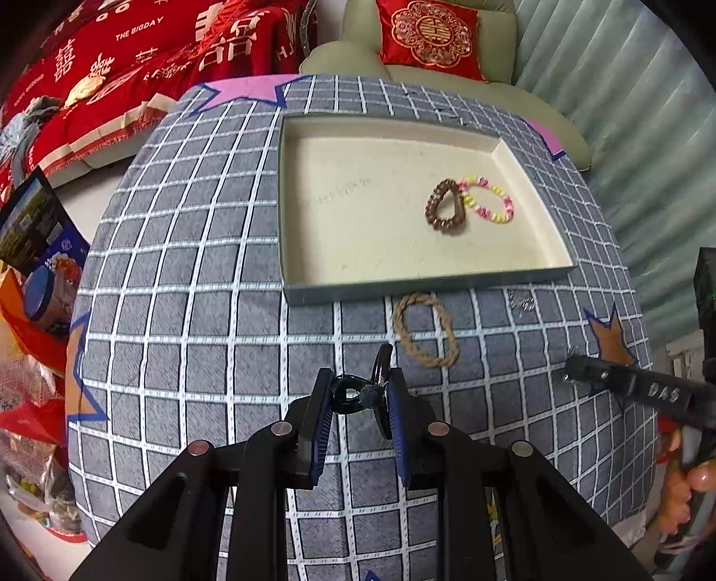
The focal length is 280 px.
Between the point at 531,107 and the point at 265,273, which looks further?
the point at 531,107

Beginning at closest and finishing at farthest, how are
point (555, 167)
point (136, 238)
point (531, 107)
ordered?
point (136, 238) → point (555, 167) → point (531, 107)

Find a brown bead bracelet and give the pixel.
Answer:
(447, 206)

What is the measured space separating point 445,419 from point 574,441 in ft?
0.54

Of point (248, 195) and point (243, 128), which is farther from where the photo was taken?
point (243, 128)

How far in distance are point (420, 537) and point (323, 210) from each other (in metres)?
0.28

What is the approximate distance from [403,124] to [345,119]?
0.228 feet

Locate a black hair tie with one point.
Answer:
(354, 394)

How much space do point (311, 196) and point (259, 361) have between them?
152mm

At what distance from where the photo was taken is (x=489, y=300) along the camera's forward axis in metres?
0.23

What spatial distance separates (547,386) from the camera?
0.21 m

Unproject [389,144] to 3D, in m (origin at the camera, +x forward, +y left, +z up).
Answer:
(0.286, -0.033, 0.191)

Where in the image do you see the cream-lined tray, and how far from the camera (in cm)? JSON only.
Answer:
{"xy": [402, 286], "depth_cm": 19.8}

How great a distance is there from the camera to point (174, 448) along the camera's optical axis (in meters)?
0.15

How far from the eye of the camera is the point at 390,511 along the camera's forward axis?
15.8 cm

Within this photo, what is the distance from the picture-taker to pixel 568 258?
23.8cm

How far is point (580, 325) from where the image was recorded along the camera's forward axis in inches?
9.58

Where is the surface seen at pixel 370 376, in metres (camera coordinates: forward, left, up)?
(0.192, -0.006, -0.050)

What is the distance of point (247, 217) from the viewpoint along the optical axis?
225 millimetres

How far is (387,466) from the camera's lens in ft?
0.56

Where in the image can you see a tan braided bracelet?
(425, 327)
